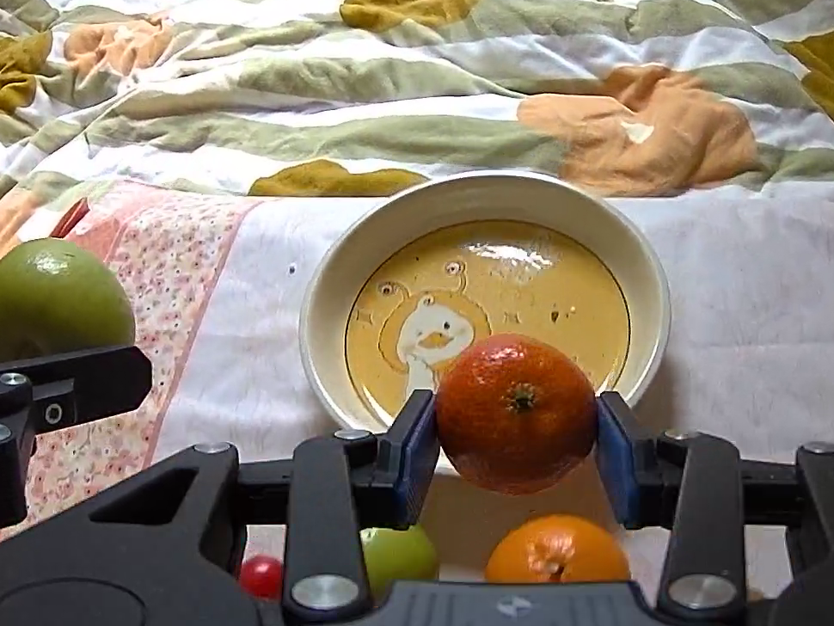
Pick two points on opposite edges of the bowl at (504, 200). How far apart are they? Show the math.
Real size ≈ 20.2 cm
Edges: (300, 315), (664, 277)
Apparent size = √((664 − 300)² + (315 − 277)²) = 366 px
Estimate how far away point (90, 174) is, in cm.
82.7
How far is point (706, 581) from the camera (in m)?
0.059
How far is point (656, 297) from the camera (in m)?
0.340
